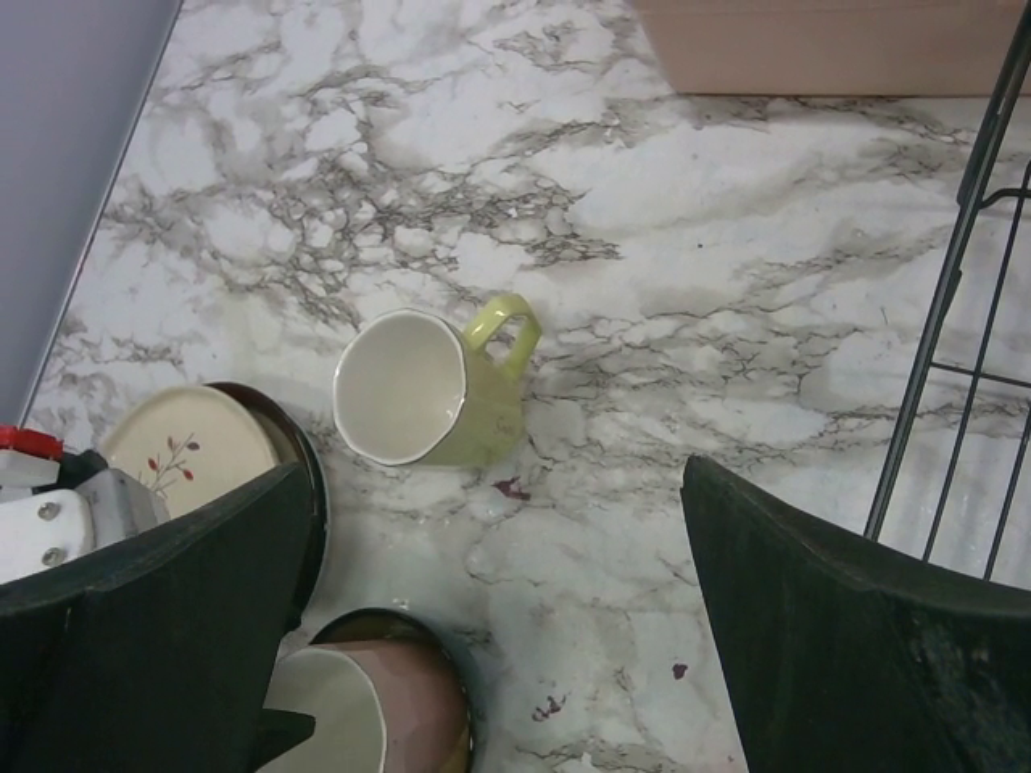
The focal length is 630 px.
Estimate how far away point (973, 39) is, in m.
0.308
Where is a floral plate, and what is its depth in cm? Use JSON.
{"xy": [178, 445], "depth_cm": 46.0}
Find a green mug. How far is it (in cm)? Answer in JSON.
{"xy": [426, 387], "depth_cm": 37.2}
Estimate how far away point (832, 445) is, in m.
0.350
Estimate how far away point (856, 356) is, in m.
0.355
